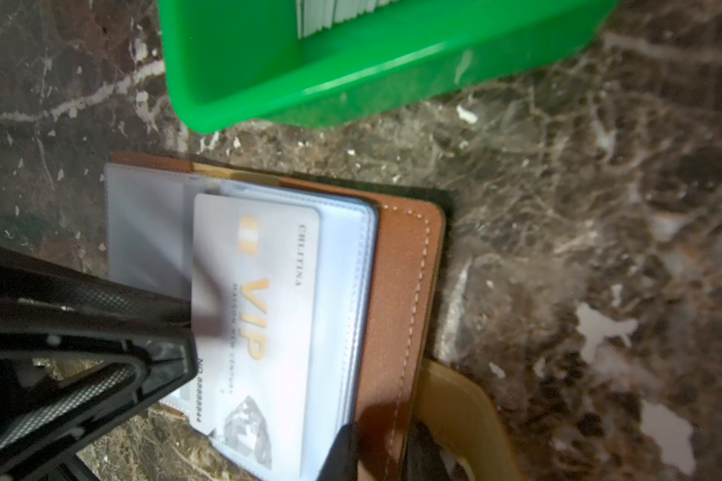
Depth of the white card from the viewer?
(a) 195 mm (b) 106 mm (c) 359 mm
b
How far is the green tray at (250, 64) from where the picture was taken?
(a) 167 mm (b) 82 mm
b
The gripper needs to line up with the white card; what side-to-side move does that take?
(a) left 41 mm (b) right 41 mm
a
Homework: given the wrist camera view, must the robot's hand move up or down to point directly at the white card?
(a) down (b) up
b
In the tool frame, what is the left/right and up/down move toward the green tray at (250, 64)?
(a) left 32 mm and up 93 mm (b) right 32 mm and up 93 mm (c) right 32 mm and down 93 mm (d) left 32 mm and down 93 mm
a
